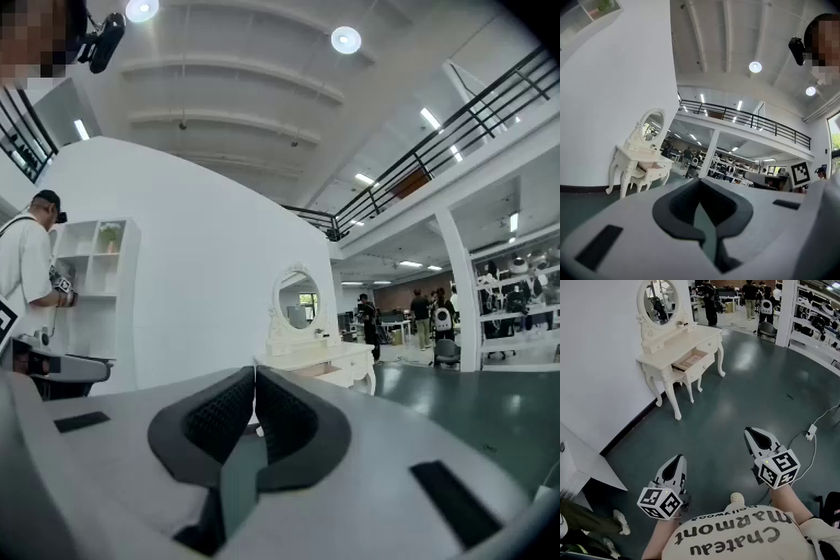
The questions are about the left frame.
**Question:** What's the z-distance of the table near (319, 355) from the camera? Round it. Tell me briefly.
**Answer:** Around 1.2 m.

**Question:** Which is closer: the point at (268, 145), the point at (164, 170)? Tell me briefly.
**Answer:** I'd say the point at (164, 170).

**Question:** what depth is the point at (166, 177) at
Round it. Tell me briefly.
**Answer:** About 1.3 m from the camera.

